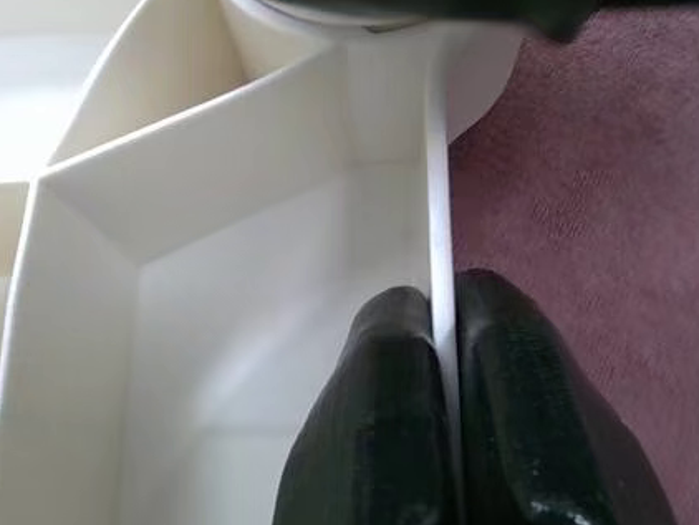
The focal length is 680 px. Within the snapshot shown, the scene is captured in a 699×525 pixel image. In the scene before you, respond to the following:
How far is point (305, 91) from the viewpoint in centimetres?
12.7

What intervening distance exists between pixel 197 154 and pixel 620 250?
103mm

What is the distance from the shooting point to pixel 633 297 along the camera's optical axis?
0.160 metres

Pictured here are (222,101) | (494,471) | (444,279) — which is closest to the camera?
(494,471)

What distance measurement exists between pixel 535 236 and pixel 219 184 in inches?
3.10

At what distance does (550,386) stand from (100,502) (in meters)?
0.105

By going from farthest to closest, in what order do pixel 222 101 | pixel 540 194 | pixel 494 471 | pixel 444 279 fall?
pixel 540 194 > pixel 222 101 > pixel 444 279 > pixel 494 471

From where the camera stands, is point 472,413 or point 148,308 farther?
point 148,308

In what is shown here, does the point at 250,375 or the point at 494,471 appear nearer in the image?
the point at 494,471

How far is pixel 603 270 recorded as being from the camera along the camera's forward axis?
16.3 centimetres

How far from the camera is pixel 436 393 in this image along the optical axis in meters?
0.068

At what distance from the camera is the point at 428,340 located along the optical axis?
75 mm

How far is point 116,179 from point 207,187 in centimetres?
1.8

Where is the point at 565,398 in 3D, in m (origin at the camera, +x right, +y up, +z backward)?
(0.020, -0.013, -0.063)

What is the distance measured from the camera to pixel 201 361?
0.153 metres

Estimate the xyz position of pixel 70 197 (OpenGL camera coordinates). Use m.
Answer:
(-0.058, 0.013, -0.141)

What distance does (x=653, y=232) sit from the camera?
16.4cm

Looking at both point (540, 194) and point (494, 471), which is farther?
point (540, 194)

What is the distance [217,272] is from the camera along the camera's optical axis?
0.157m

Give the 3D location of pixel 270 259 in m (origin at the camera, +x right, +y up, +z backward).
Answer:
(-0.018, 0.001, -0.155)

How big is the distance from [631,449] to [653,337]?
0.340 feet

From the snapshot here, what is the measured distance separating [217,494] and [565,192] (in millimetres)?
110

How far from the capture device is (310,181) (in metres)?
0.154
